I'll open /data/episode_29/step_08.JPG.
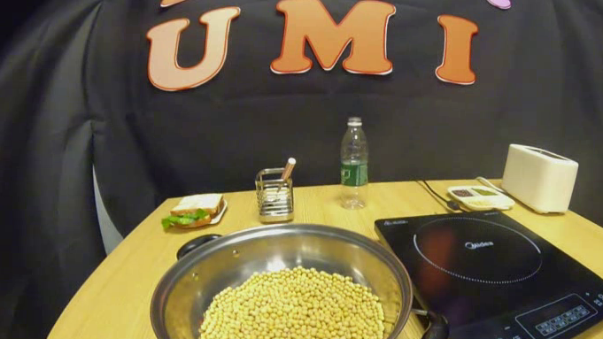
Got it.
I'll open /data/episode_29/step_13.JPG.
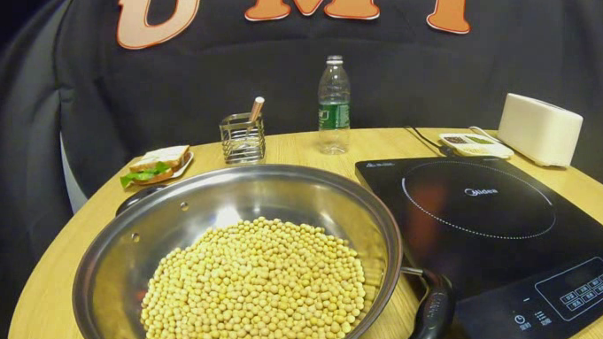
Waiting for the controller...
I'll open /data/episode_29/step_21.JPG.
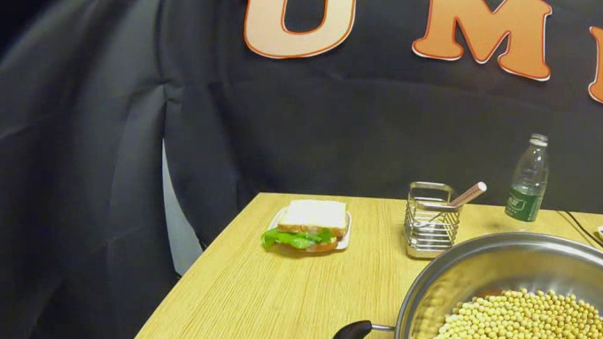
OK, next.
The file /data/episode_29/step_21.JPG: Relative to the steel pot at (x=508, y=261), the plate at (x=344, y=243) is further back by 10 inches.
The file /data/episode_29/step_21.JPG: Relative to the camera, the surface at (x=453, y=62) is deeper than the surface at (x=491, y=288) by 14 inches.
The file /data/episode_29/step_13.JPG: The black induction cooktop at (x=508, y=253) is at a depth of 7 inches.
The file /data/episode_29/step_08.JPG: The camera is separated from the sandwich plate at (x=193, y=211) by 23 inches.
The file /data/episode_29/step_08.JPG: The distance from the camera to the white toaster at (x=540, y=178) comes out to 20 inches.
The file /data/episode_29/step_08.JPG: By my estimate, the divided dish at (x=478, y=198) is 24 inches from the camera.
